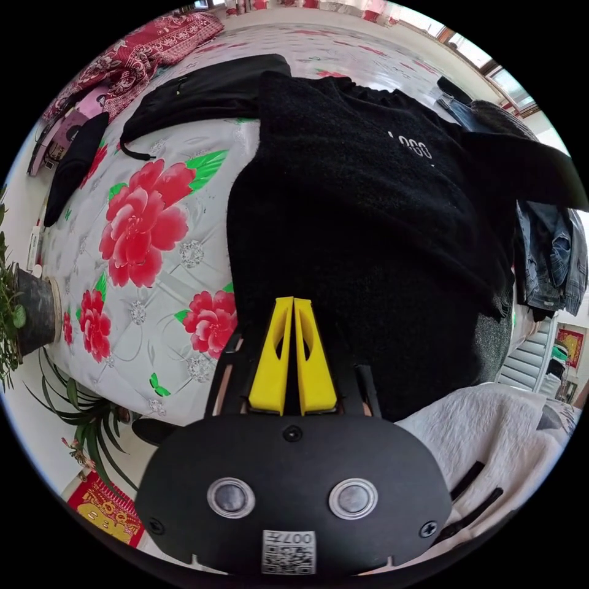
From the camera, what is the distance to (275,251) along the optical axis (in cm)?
16.0

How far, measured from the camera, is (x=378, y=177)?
0.505 ft

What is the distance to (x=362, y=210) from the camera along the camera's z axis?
6.16 inches

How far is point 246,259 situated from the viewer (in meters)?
0.16

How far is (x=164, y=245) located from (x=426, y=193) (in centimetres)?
33.9

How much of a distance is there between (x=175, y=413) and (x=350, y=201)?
33.9 cm

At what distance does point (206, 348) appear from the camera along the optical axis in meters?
0.17

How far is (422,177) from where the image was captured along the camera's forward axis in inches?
6.37

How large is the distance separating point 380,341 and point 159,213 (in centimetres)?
30.8

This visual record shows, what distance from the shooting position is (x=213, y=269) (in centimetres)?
17.2

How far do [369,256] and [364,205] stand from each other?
2.13 inches

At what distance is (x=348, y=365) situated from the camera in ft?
0.25

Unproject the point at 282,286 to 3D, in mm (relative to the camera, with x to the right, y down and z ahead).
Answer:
(-15, -11, 163)

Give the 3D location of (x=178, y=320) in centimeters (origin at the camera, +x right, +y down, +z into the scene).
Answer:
(-13.9, 2.5, 17.0)

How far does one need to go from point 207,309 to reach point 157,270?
0.283 ft

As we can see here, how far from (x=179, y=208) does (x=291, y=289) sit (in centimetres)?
17.2

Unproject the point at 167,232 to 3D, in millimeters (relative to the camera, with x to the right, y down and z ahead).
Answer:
(-160, -80, 165)

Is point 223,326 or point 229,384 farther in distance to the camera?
point 223,326

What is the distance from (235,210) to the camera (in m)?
0.15

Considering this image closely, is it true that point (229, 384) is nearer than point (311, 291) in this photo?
Yes
